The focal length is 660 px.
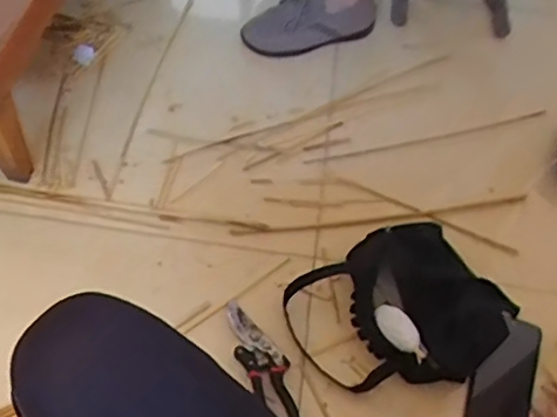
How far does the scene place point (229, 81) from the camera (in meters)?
1.08

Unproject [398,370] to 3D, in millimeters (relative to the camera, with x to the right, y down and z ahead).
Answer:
(151, 206, 841)

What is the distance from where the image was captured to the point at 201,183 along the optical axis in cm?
99.0

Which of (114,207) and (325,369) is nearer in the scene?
(325,369)

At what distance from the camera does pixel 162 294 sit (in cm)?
91.5

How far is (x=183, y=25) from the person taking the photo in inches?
43.63

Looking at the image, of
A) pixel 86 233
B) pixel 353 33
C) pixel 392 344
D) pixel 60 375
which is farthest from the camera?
pixel 353 33

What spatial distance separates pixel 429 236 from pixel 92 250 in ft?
1.56

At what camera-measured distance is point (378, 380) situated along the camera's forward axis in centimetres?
84.9

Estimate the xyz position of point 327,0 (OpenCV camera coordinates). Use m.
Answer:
(0.080, -0.338, 1.077)

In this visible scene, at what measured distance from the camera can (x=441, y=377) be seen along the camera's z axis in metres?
0.84

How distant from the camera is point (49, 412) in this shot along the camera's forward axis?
40.3 centimetres

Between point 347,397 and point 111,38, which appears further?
point 111,38

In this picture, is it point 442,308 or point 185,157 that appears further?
point 185,157

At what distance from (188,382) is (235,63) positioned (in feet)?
2.52

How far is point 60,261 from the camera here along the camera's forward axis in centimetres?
90.2

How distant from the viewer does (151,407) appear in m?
0.40

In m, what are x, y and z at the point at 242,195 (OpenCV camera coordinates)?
(-0.054, -0.020, 0.981)

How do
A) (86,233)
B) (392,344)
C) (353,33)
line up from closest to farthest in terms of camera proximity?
(392,344), (86,233), (353,33)

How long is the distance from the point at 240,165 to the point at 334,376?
13.74 inches

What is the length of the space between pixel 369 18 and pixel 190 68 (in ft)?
0.99

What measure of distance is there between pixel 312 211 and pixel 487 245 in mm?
271

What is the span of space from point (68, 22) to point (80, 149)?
0.26m
